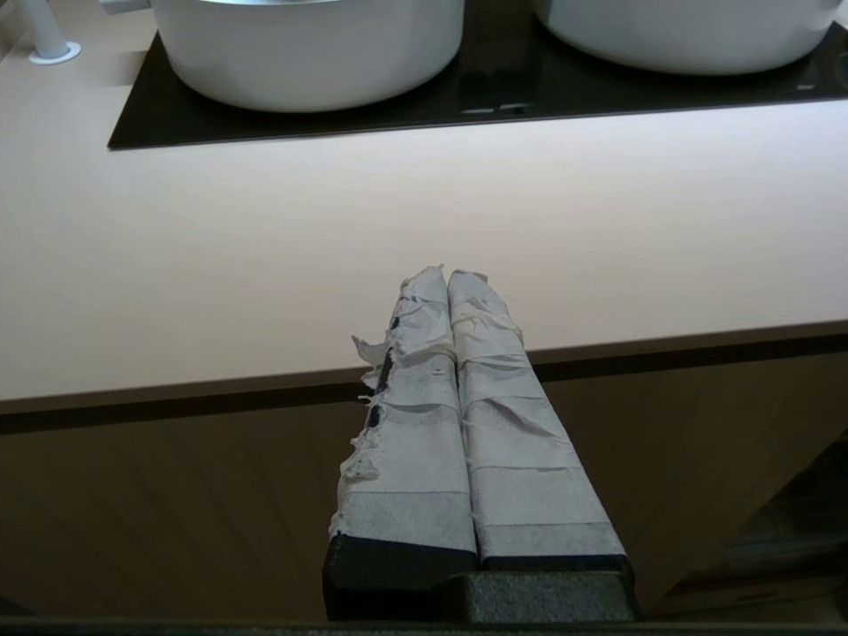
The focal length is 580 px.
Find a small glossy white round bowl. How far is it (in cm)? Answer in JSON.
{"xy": [670, 36], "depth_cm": 55.9}
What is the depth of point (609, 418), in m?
0.433
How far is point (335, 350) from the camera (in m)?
0.367
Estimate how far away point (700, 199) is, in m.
0.462
